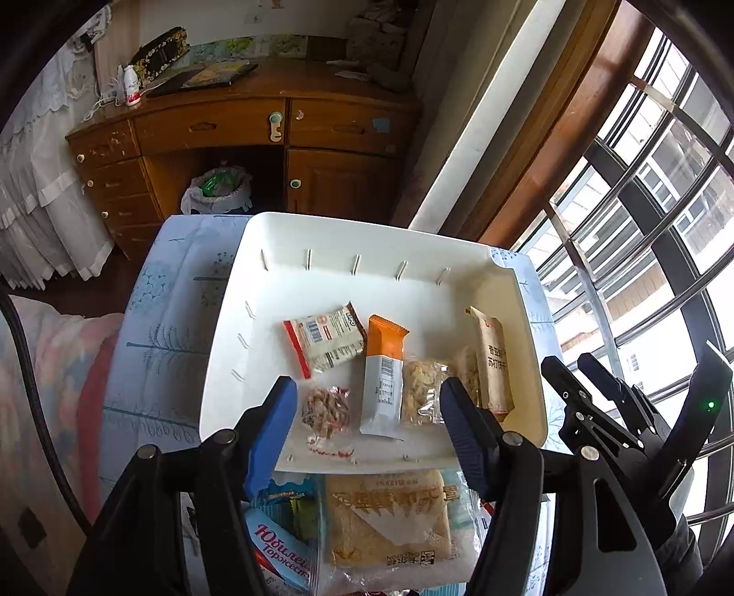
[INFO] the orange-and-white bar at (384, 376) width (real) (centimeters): 4.0
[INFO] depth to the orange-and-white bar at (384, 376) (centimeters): 27.7
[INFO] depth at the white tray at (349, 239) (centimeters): 31.2
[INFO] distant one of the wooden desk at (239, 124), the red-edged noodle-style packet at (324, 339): wooden desk
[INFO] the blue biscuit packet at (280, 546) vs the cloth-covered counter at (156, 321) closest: blue biscuit packet
